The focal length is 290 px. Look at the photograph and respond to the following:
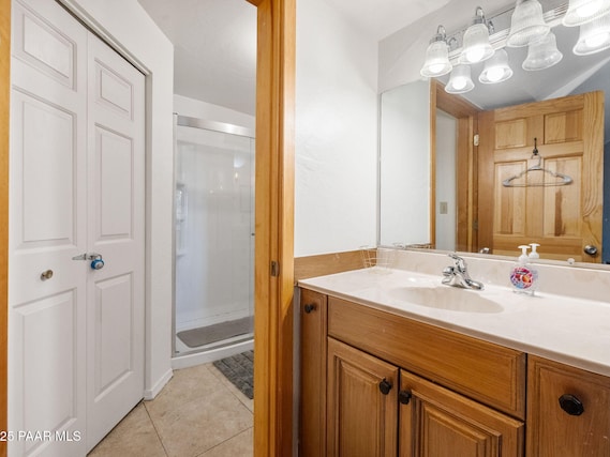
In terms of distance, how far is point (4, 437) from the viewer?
84 centimetres

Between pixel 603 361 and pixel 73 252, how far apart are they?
1.77 metres

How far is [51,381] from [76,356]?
120 mm

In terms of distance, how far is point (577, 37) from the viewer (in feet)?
3.16

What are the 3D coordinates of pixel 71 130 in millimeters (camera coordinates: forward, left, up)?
(1278, 1004, 425)

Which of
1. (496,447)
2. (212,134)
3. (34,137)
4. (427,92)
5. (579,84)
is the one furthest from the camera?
(212,134)

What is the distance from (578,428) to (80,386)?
5.85 feet

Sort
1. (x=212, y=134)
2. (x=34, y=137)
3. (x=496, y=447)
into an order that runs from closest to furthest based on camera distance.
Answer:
(x=496, y=447) → (x=34, y=137) → (x=212, y=134)

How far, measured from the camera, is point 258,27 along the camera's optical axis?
117 cm

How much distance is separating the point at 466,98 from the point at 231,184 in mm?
2134

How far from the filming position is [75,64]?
1292 millimetres

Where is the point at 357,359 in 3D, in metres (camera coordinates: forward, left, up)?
(0.94, -0.18, -0.43)

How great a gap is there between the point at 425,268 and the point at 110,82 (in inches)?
71.3

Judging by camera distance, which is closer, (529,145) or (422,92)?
(529,145)

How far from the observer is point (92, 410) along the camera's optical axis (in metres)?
1.41

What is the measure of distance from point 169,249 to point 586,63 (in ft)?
7.44

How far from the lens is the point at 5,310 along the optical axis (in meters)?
0.89

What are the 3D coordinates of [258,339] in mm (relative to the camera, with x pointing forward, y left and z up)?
(1168, 184, -453)

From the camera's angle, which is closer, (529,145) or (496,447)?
(496,447)

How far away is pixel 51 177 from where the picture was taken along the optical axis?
120cm

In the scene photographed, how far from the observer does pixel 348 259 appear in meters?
1.38

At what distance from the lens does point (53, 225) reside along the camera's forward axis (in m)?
1.21

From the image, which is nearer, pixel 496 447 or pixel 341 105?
pixel 496 447
